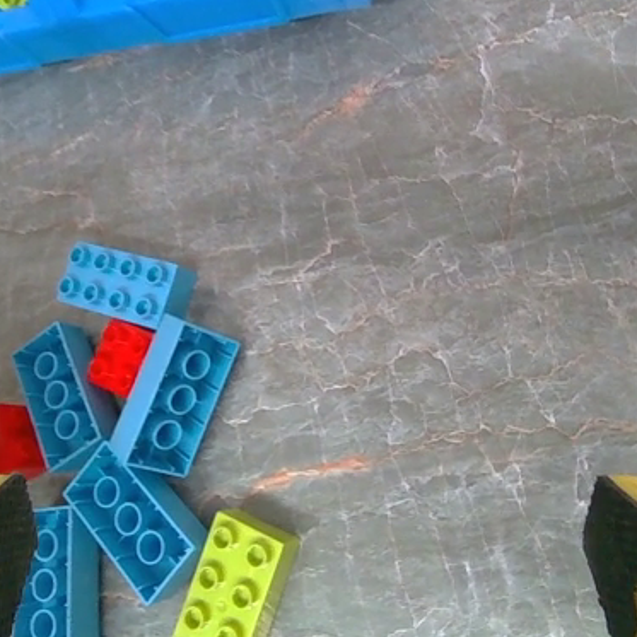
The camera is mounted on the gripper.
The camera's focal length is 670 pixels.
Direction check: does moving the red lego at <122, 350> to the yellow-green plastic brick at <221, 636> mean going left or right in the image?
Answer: right
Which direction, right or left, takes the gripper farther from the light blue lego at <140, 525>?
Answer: right
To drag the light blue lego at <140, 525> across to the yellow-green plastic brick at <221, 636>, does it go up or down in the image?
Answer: down
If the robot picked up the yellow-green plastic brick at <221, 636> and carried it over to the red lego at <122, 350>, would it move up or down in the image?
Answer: up
